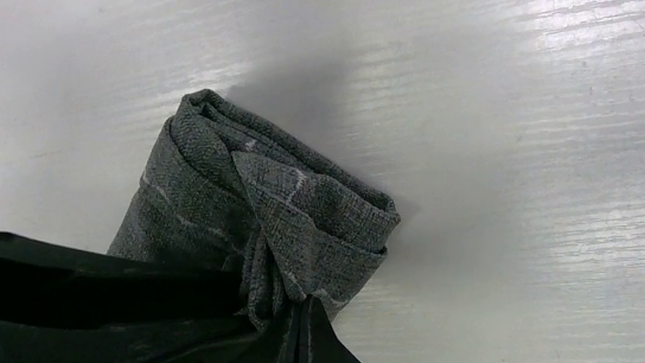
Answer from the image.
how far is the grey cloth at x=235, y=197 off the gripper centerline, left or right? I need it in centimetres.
2 centimetres to the left
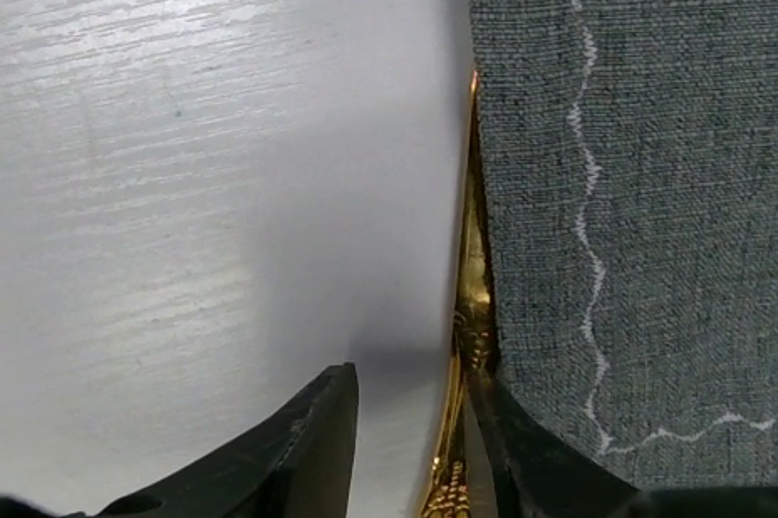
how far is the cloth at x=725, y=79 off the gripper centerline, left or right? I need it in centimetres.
7 centimetres to the right
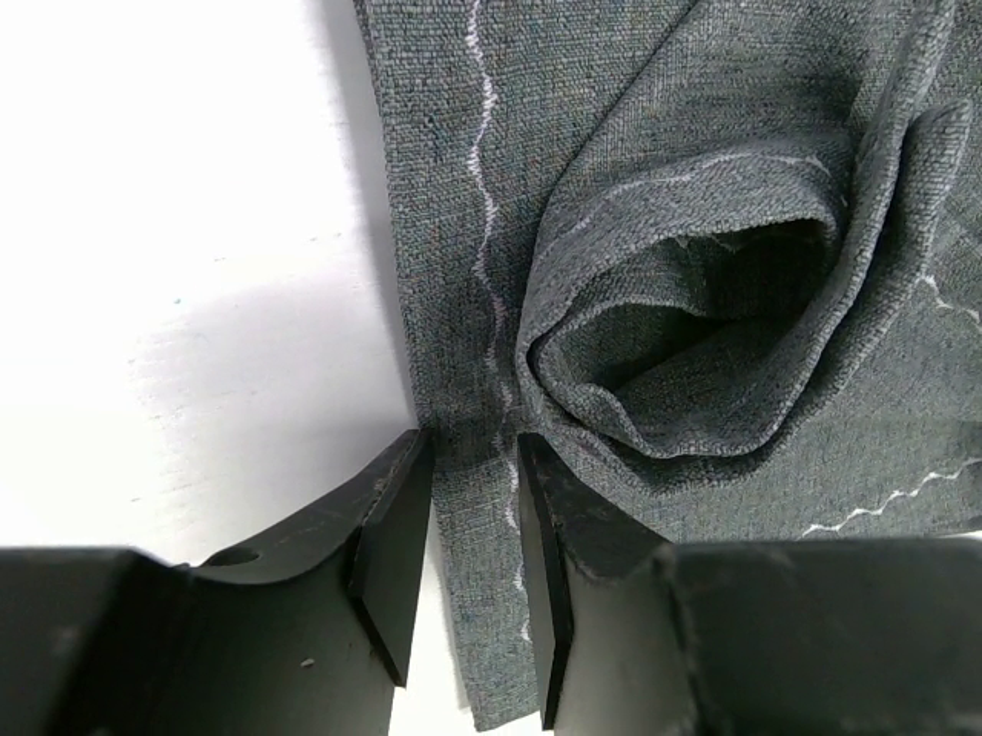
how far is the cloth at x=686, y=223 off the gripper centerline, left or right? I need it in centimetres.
4 centimetres to the right
